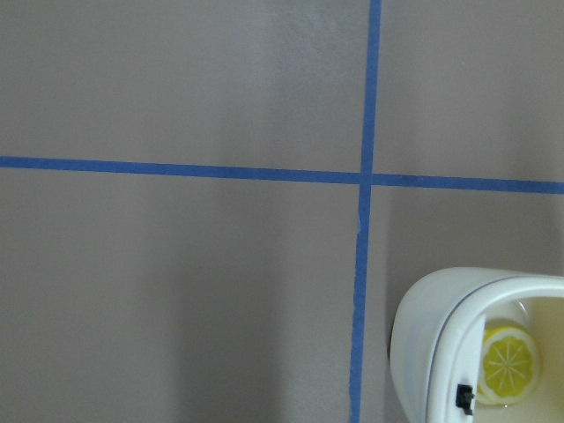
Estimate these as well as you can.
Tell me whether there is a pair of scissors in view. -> No, there are no scissors in view.
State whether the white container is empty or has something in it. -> Has something in it
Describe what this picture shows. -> A white container with a yellow, lemon-like piece inside sits at the lower right of a plain grey surface crossed by blue lines.
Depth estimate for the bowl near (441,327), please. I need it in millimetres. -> 217
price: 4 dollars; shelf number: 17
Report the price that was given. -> The price is 4 dollars.
